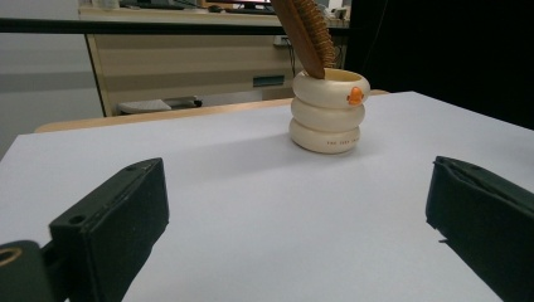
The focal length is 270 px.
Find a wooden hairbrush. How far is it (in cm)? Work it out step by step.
Position in the image: (299, 14)
Endpoints: (291, 42), (326, 25)
Size in pixels = √((326 − 291)² + (42 − 25)²) = 39 px
True size ≈ 4.3 cm
Depth = focal length × true size ÷ size in pixels = 270 × 4.3 ÷ 39 = 29.8 cm
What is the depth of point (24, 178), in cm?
29.1
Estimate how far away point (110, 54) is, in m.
1.252
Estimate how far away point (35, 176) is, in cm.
29.3
